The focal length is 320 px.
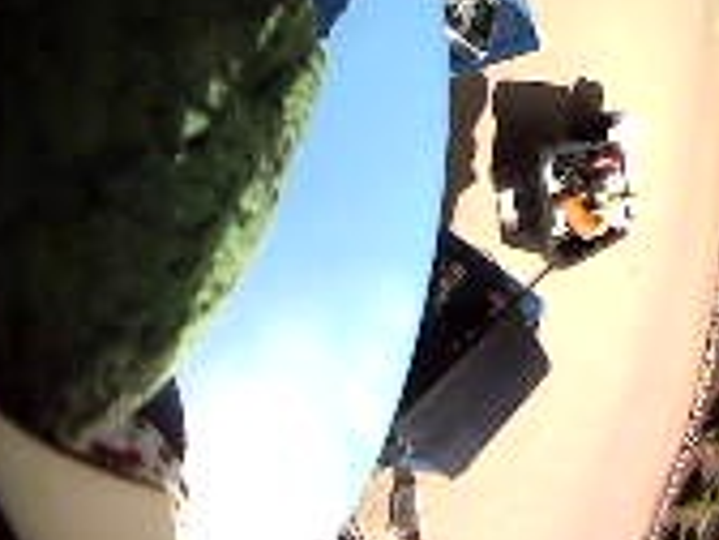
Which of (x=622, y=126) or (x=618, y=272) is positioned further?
(x=618, y=272)

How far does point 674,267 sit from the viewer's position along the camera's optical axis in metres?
1.697

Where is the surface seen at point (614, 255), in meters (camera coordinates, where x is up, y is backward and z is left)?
(0.040, -1.410, -1.376)

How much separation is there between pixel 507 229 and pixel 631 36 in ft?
5.886

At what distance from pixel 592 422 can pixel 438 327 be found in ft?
5.648

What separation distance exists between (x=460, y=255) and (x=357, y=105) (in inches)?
18.05

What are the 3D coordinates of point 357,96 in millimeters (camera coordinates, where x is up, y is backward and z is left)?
(113, -206, 9)

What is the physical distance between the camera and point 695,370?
220.0 cm

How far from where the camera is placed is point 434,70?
0.703 feet

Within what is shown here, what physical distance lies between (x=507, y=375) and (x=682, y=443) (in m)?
4.301

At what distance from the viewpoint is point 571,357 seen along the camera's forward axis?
1.399m

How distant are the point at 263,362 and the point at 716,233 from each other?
4.319m

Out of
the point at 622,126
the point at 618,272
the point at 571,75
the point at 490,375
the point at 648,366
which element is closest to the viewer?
the point at 490,375

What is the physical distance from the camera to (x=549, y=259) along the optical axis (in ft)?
2.878

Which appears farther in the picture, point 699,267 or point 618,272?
point 699,267

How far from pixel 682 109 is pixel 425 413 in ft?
10.203

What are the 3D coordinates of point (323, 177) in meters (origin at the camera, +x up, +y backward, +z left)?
(0.057, -0.211, 0.025)

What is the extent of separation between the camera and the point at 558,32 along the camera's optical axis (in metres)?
1.068

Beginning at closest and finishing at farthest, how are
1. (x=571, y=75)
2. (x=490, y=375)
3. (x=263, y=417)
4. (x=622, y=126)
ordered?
(x=263, y=417) → (x=490, y=375) → (x=622, y=126) → (x=571, y=75)

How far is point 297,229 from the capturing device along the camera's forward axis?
0.213m

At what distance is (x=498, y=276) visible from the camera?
1.989 feet

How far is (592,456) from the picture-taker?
1.634 meters

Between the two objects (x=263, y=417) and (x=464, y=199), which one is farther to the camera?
(x=464, y=199)
